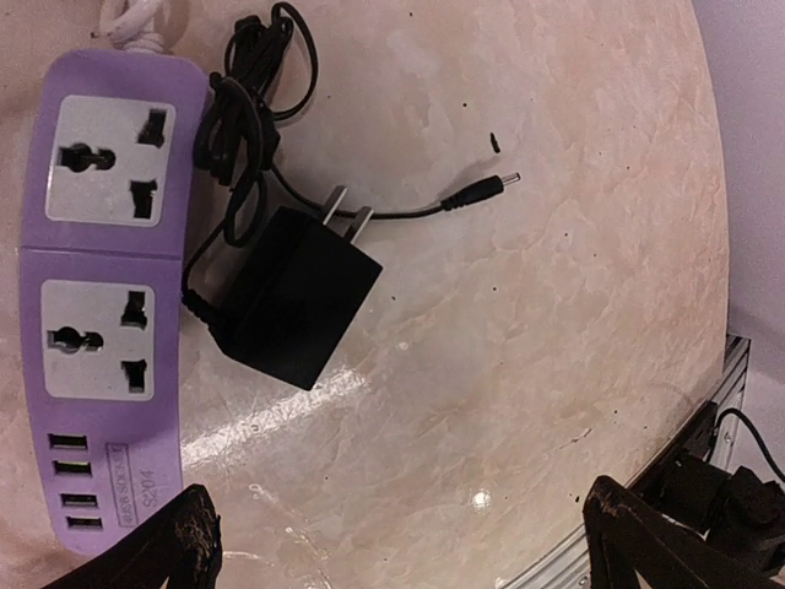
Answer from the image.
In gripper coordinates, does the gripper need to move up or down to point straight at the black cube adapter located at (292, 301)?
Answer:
up
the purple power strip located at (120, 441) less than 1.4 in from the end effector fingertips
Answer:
No
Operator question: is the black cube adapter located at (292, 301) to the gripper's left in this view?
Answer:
Yes
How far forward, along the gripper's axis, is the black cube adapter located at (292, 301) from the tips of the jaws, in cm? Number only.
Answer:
5.2
